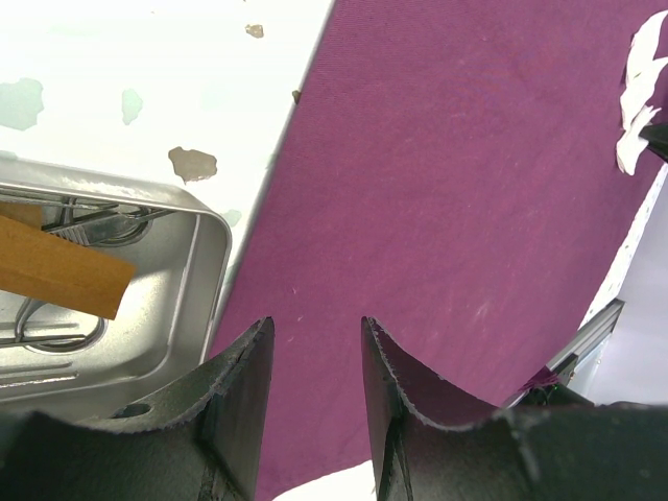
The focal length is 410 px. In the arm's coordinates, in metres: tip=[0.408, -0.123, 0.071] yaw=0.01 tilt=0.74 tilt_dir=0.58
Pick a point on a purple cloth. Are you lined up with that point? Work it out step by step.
Purple cloth: at (451, 200)
Going straight down, the gripper lands at: (247, 262)
Gap right in the picture ~ 0.150 m
Gap up in the picture ~ -0.001 m
Picture right, in the arm's axes = (cos(yaw), sin(yaw)) = (cos(0.01), sin(0.01)) = (1.000, 0.010)
Picture up, in the arm's axes = (-sin(yaw), cos(yaw)) = (-0.010, 1.000)
Move = gap right * picture right + gap up * picture up = 0.150 * (1.000, 0.010) + (-0.001) * (-0.010, 1.000) = (0.150, 0.001) m
Target = tip + move = (0.408, -0.123) + (0.150, 0.001) = (0.558, -0.122) m
Distance to move = sqrt(0.150**2 + 0.001**2) = 0.150 m
Lined up (within 0.02 m)? 0.150 >= 0.02, so no
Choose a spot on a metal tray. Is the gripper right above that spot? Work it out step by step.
Metal tray: at (159, 338)
Going straight down, the gripper lands at: (247, 262)
Gap right in the picture ~ -0.044 m
Gap up in the picture ~ -0.025 m
Picture right, in the arm's axes = (cos(yaw), sin(yaw)) = (cos(0.01), sin(0.01)) = (1.000, 0.010)
Picture up, in the arm's axes = (-sin(yaw), cos(yaw)) = (-0.010, 1.000)
Move = gap right * picture right + gap up * picture up = -0.044 * (1.000, 0.010) + (-0.025) * (-0.010, 1.000) = (-0.044, -0.025) m
Target = tip + move = (0.408, -0.123) + (-0.044, -0.025) = (0.364, -0.148) m
Distance to move = sqrt((-0.044)**2 + (-0.025)**2) = 0.051 m
Lined up (within 0.02 m)? 0.051 >= 0.02, so no
